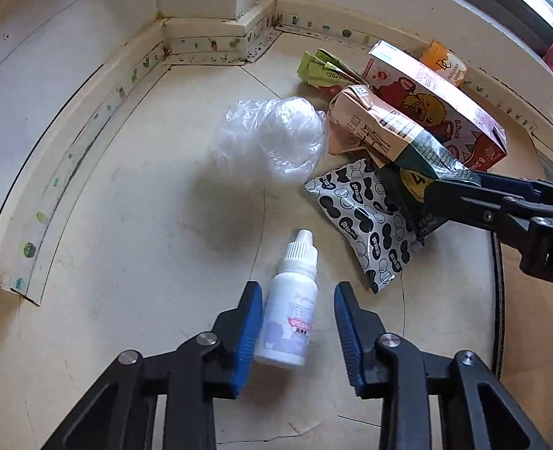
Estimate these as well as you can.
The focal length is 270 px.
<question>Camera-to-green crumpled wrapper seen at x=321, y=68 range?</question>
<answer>17.1 cm from the camera.</answer>
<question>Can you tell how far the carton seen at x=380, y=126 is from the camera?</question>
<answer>Around 13.9 cm.</answer>
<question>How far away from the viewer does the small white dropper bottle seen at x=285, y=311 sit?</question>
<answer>Depth: 11.2 cm.</answer>
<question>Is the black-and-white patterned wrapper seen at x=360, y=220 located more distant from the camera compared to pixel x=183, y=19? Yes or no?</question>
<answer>no</answer>
